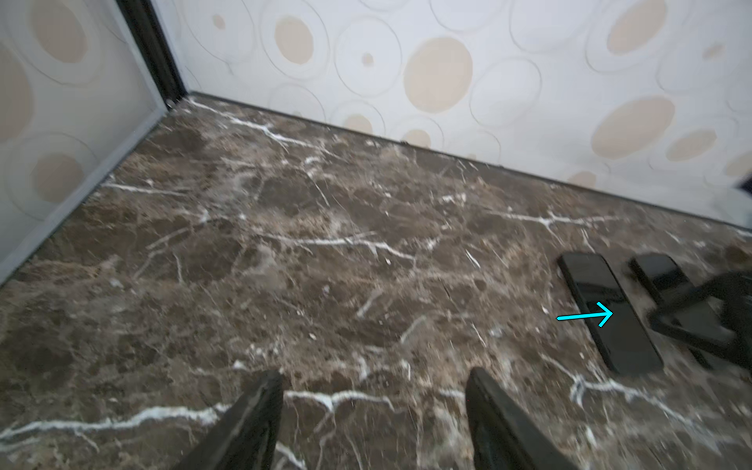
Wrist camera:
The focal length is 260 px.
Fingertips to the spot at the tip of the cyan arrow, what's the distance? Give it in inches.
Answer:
15.7 in
